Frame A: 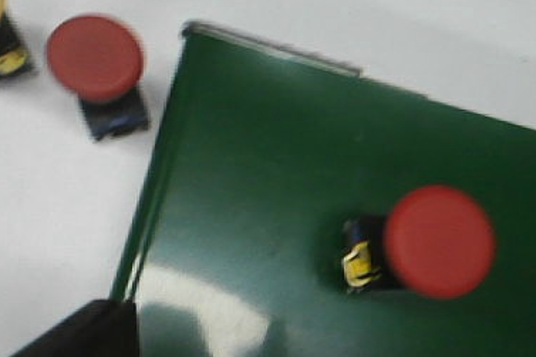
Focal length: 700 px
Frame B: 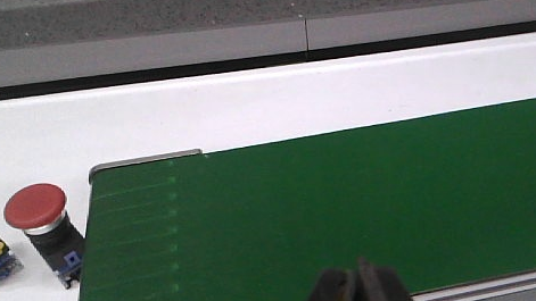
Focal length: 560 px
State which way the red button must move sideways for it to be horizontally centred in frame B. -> right
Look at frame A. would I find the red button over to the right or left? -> right
